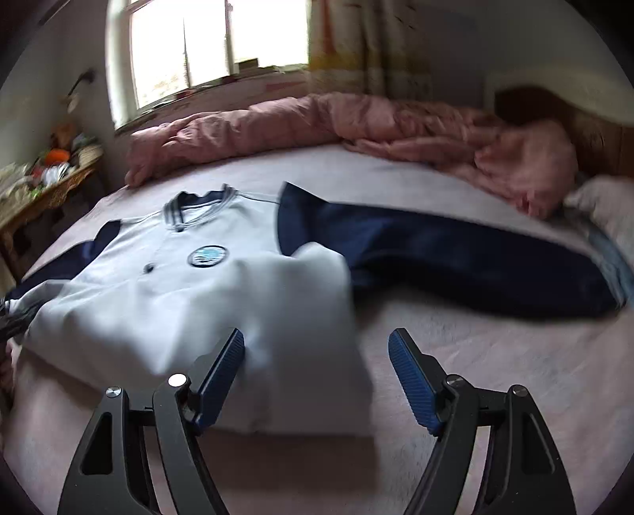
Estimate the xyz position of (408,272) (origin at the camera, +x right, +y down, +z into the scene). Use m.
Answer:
(0.092, 0.006, 0.231)

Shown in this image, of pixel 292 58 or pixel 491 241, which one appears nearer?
pixel 491 241

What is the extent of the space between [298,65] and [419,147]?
34.39 inches

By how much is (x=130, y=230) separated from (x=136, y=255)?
147 millimetres

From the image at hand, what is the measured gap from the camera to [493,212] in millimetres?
362

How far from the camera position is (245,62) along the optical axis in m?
0.871

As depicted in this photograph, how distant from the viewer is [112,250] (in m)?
0.367

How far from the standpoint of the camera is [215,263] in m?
0.311

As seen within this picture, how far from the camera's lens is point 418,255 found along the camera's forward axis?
22.9 centimetres

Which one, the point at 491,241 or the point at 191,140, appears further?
the point at 191,140

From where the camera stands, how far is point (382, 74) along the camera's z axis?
0.775 metres

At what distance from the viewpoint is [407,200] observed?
408 millimetres

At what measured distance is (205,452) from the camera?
0.119 meters

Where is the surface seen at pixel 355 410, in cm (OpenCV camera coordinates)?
(2.4, 8.7, 12.8)

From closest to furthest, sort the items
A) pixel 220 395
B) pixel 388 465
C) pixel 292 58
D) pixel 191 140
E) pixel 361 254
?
pixel 220 395 < pixel 388 465 < pixel 361 254 < pixel 191 140 < pixel 292 58

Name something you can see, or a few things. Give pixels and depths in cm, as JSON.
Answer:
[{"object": "pale pink sheet", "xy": [495, 376], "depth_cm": 14.2}, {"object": "crumpled pink quilt", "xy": [357, 119], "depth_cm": 69.4}, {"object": "round chest badge", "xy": [207, 256], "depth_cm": 32.6}, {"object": "striped collar", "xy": [174, 212], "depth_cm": 45.7}]

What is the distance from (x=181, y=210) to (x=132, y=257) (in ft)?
0.550

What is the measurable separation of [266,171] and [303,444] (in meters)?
0.629
